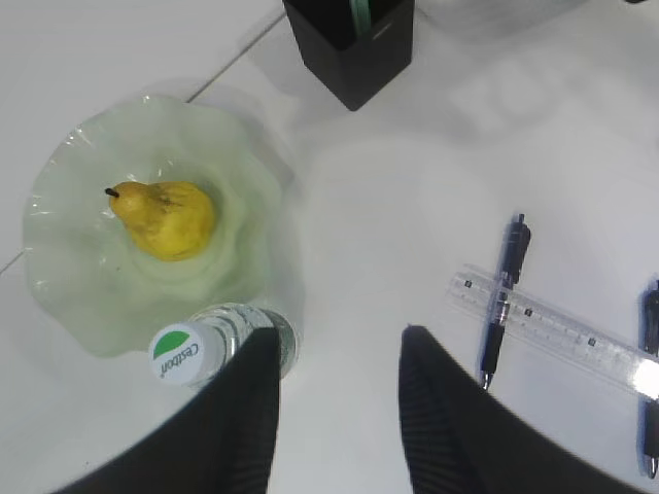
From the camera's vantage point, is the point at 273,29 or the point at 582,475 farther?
the point at 273,29

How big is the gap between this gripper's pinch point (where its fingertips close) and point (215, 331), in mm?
173

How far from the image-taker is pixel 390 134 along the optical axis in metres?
0.46

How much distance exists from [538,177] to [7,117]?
510 millimetres

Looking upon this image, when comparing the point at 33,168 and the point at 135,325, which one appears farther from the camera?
the point at 33,168

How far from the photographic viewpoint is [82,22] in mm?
523

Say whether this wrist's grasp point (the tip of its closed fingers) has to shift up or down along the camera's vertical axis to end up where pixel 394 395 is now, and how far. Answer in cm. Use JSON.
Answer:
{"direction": "down", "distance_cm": 10.2}

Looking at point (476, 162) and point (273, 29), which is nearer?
point (476, 162)

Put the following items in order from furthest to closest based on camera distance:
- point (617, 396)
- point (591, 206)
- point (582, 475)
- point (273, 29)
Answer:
point (273, 29)
point (591, 206)
point (617, 396)
point (582, 475)

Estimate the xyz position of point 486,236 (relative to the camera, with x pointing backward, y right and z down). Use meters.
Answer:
(-0.426, 0.131, 0.005)

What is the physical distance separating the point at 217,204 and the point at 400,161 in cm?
16.8

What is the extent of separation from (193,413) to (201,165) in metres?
0.40

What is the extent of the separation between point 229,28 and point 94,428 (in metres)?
0.39

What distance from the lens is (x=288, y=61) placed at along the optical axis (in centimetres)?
48.3

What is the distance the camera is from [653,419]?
1.244 ft

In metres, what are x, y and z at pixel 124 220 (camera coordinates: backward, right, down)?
(-0.392, -0.159, -0.007)

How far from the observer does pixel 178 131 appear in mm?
450

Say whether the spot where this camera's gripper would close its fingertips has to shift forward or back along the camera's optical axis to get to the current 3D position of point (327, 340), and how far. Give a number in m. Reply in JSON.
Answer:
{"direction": "forward", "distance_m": 0.307}

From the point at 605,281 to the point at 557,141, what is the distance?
122 mm

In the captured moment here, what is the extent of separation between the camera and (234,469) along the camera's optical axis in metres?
0.07

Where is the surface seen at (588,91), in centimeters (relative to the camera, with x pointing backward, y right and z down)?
(-43.9, 22.1, -11.9)

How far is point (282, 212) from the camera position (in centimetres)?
45.6

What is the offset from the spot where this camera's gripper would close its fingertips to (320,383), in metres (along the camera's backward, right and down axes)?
(-0.300, -0.011, 0.096)

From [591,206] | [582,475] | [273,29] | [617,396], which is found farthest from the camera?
[273,29]

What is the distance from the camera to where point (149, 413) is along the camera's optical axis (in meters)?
0.44

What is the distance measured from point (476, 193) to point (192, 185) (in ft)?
0.79

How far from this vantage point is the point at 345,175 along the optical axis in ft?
1.49
